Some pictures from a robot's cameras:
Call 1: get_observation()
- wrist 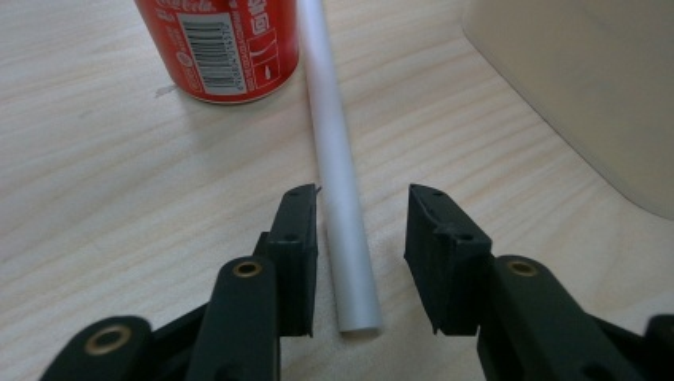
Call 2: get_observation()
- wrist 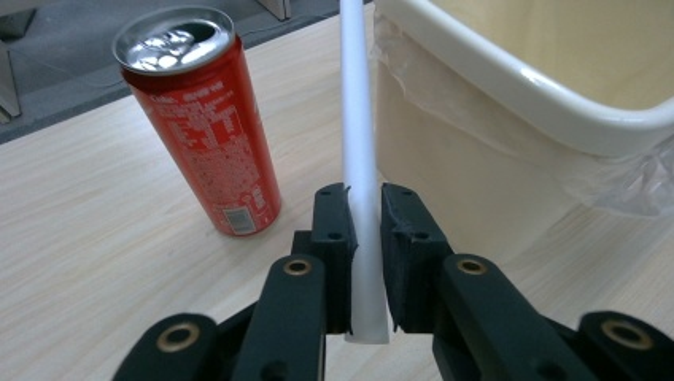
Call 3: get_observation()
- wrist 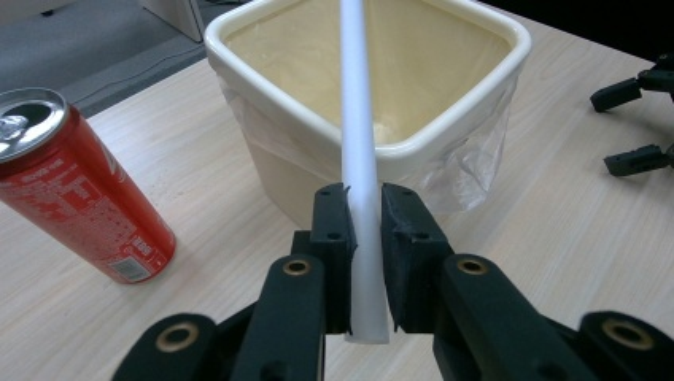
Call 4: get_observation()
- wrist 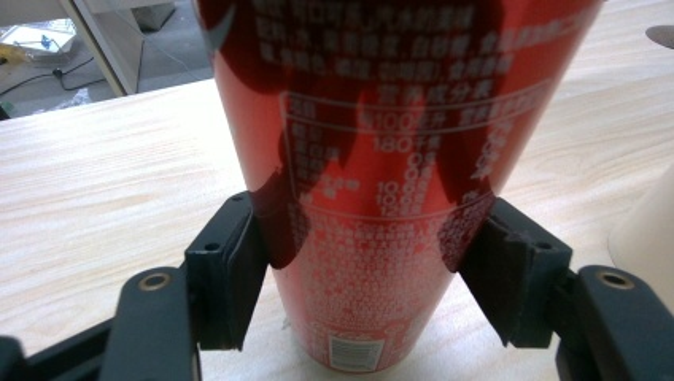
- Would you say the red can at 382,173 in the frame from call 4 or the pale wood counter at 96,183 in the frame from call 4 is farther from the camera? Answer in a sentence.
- The pale wood counter, it's more distant.
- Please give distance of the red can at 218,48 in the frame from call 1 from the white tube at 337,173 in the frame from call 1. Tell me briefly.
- ~5.8 cm
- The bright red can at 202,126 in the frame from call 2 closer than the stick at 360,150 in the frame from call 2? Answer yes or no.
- no
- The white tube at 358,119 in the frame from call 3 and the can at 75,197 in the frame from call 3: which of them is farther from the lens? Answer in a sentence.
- The can is the more distant one.
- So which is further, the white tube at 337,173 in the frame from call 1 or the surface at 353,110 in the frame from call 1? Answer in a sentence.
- The surface at 353,110 in the frame from call 1 is the more distant one.
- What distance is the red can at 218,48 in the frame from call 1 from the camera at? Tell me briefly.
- Maybe 11.4 cm.
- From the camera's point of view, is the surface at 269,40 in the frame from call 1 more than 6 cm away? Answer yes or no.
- yes
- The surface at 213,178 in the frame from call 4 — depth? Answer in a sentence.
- I'd estimate 19.6 cm.
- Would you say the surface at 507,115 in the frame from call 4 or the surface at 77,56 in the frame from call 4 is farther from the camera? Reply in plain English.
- The surface at 77,56 in the frame from call 4, by depth.
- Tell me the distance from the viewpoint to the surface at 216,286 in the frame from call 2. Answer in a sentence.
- I'd say 23.7 cm.
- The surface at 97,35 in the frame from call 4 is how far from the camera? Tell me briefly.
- 122.6 cm.
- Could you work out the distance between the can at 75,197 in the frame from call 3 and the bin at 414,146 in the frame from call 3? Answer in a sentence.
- That's roughly 18.1 cm.
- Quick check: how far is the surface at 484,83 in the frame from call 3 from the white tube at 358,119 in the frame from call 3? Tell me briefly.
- Estimated: 9.0 cm.
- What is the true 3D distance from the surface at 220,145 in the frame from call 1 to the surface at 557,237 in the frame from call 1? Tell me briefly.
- Somewhere around 12.8 cm.
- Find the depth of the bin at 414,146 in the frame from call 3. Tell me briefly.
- Roughly 15.6 cm.
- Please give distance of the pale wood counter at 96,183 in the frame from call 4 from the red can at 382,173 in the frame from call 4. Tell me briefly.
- Roughly 20.6 cm in a straight line.
